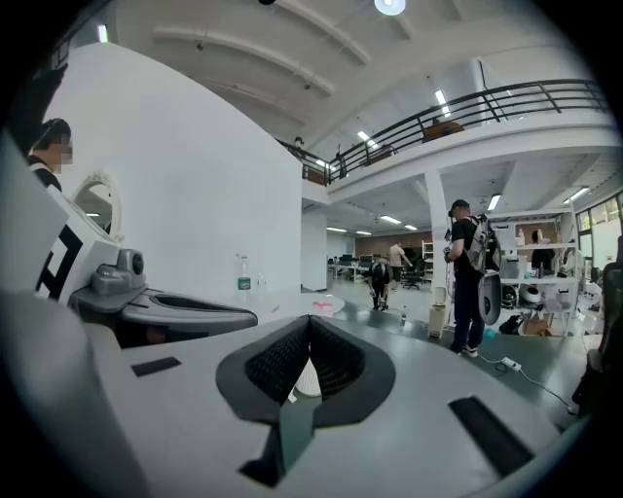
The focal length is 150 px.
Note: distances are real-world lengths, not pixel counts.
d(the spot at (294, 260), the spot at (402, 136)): 3.33 metres
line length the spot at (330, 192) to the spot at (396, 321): 3.07 metres
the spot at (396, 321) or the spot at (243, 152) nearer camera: the spot at (243, 152)
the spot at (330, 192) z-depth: 3.50 metres
